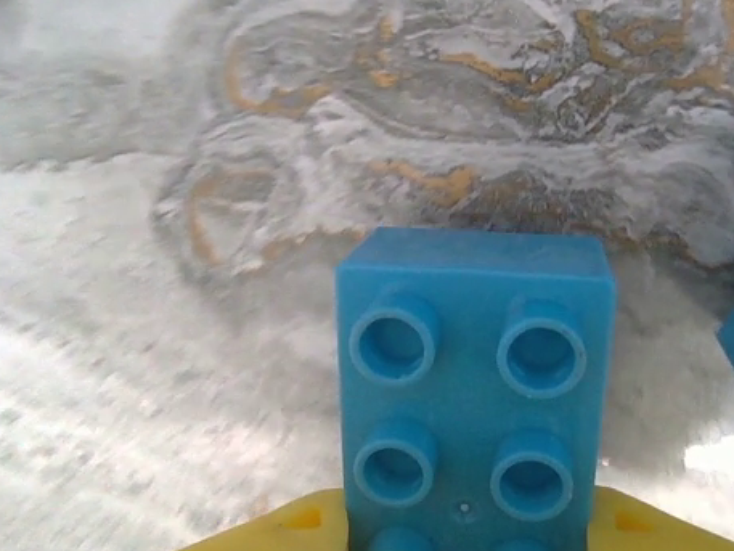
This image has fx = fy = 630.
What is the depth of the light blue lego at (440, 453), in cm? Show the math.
Real size ≈ 3.1 cm
Edge pixels: (342, 453), (596, 453)
Size in pixels = 596 - 342 = 254 px
Distance from the camera = focal length × real size / size in pixels = 630 × 3.1 / 254 = 7.7 cm
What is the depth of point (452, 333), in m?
0.072
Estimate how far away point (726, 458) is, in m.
0.102
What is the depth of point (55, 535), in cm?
13.4
